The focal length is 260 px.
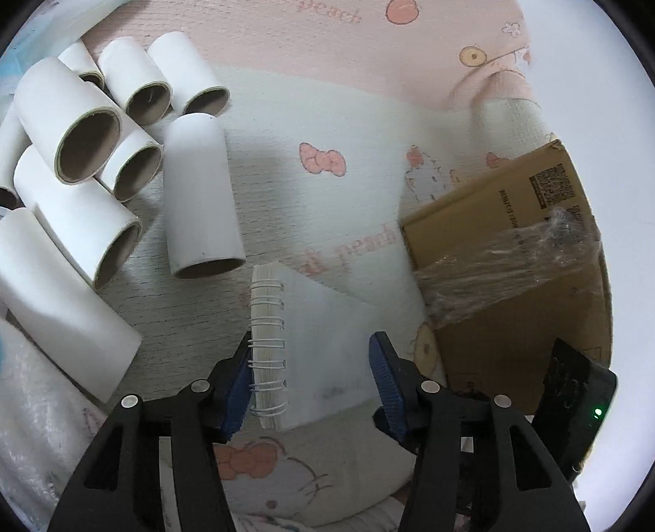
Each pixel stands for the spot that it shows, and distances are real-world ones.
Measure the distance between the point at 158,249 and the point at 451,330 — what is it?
0.847ft

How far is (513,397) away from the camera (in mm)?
176

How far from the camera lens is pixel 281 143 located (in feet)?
0.687

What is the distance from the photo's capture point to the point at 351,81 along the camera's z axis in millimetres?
304

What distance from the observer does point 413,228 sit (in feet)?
0.813

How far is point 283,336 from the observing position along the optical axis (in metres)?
0.100

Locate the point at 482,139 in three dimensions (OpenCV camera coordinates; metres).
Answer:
(0.317, -0.259, 0.403)

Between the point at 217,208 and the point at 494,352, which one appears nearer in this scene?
the point at 217,208

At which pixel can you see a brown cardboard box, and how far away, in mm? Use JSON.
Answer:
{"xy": [512, 253], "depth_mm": 166}

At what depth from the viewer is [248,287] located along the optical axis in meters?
0.163

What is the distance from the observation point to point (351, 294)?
20.8 cm

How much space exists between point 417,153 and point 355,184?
0.570 ft

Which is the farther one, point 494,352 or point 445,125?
point 445,125

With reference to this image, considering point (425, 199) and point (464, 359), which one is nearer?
point (464, 359)

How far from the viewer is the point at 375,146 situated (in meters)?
0.288

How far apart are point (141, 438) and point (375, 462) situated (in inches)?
8.21

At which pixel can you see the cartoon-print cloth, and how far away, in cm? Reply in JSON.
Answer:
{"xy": [308, 120], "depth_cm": 23.7}

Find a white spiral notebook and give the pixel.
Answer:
(325, 328)

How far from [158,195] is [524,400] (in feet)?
1.167

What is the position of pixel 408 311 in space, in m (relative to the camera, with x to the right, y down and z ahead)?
(0.080, 0.045, 0.242)
